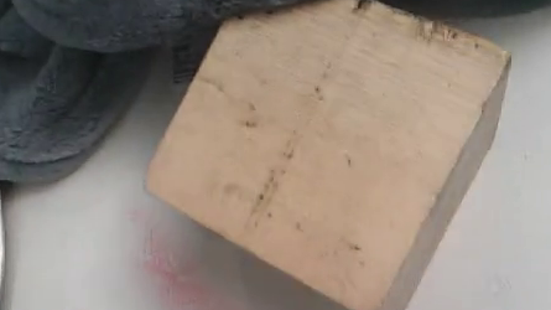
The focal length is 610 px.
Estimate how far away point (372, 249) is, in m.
0.158
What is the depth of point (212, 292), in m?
0.259
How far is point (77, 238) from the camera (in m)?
0.282
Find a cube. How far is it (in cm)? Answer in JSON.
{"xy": [325, 150], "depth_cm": 16.6}
